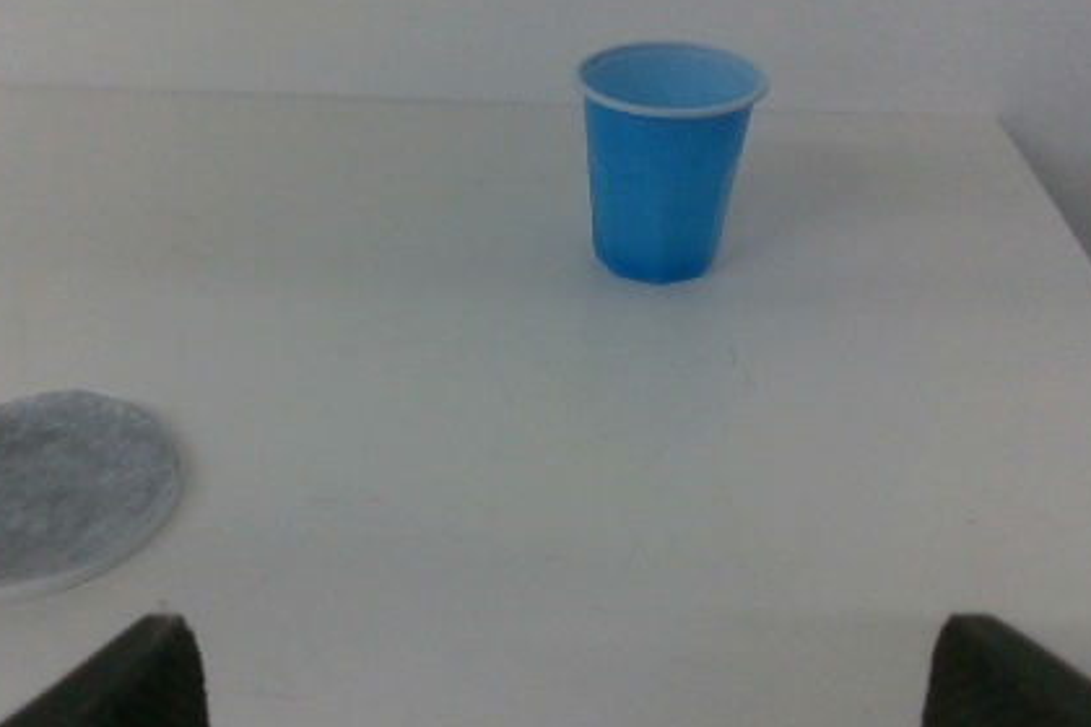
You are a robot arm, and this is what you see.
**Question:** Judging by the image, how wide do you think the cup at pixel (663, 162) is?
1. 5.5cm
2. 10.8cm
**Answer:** 1. 5.5cm

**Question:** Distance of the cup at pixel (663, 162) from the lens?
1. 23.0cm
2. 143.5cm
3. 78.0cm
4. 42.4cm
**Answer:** 4. 42.4cm

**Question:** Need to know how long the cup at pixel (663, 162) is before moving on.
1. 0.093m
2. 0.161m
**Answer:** 1. 0.093m

